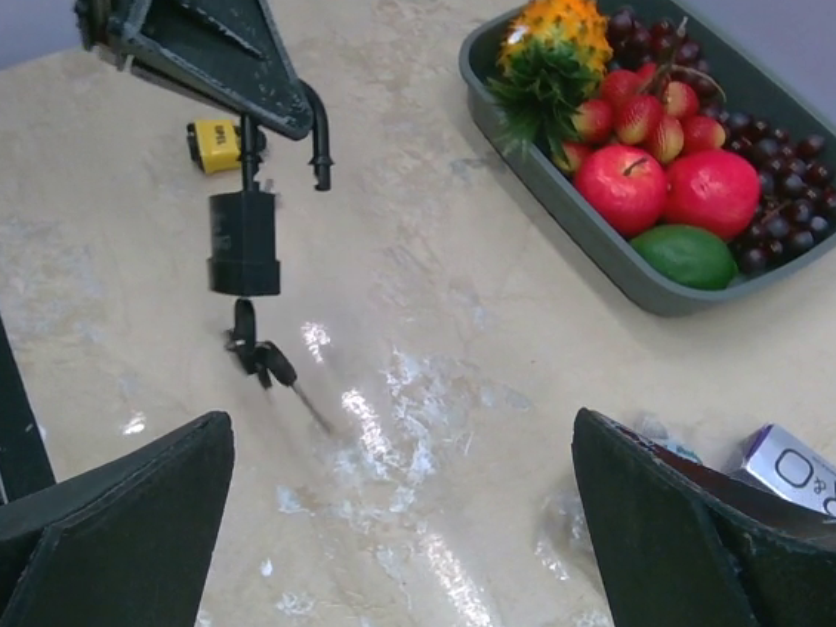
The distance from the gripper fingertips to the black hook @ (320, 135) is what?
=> 177 millimeters
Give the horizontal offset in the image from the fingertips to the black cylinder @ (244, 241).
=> 68 millimeters to the left
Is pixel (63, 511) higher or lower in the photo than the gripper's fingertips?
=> lower
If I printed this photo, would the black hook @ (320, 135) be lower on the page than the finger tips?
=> no
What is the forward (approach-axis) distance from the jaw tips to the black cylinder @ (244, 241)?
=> 115 millimeters
